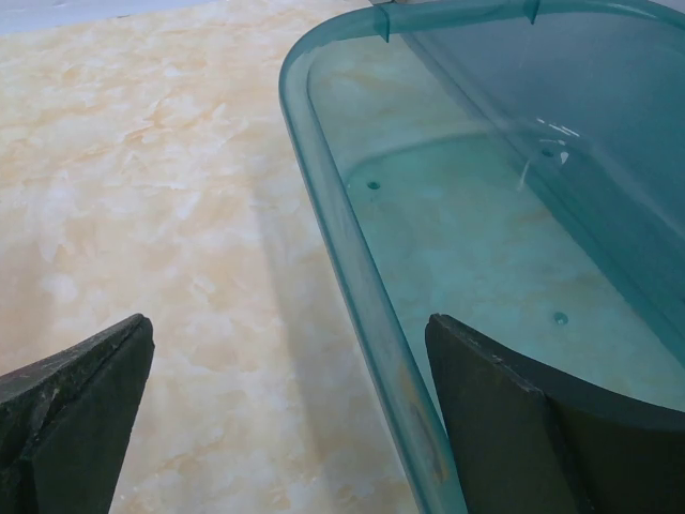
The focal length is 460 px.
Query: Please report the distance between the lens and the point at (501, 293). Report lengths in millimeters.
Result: Around 261 mm
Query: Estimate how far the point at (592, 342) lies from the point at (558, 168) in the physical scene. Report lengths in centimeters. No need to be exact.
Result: Around 13 cm
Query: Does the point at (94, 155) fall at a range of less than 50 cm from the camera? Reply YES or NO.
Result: YES
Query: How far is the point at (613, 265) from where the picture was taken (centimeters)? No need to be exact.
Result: Around 28 cm
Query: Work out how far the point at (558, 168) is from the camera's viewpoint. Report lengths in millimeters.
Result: Around 321 mm
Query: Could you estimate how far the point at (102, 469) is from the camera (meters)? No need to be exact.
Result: Around 0.10 m
